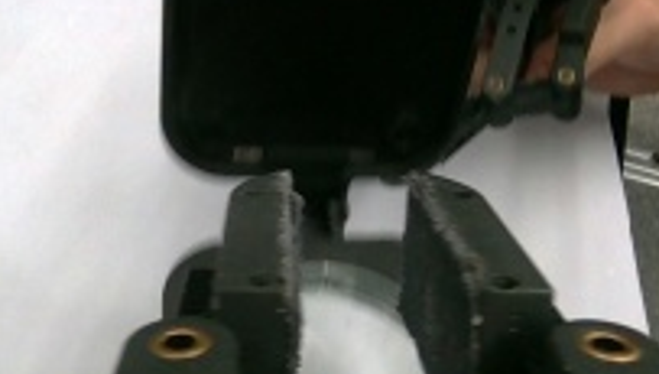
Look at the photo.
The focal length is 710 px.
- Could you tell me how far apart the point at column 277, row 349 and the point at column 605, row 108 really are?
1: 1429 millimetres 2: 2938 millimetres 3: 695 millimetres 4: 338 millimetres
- 4
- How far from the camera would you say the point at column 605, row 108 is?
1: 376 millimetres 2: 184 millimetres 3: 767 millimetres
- 1
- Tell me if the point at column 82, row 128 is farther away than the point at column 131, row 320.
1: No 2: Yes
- 2
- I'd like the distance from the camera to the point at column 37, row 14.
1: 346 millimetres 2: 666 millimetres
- 1
